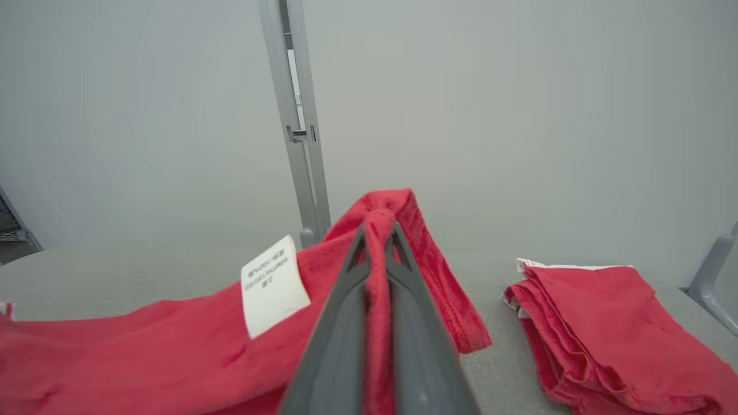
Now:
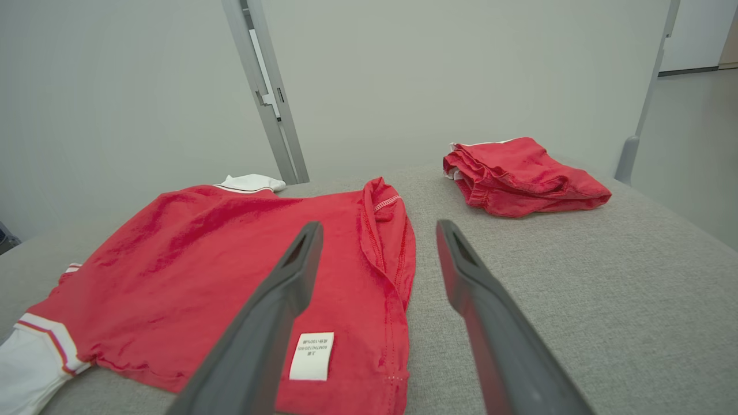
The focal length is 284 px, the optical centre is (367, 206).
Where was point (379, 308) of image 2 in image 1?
out of view
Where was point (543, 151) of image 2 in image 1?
[652, 296]
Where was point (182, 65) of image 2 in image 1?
[210, 85]
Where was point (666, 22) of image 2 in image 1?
out of view
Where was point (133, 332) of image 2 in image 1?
out of view
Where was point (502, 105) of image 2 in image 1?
[573, 178]
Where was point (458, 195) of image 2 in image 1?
[525, 352]
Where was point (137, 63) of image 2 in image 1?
[163, 76]
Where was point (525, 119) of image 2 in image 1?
[599, 197]
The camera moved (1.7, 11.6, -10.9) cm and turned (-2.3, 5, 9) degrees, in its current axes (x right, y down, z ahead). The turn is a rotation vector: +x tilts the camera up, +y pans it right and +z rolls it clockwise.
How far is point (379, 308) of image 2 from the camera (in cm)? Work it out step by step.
In image 1: out of view, so can't triangulate
Depth ≈ 22.9 cm
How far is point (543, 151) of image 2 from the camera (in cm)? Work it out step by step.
In image 1: (652, 296)
Lens distortion: too large to triangulate
Depth ≈ 40.7 cm
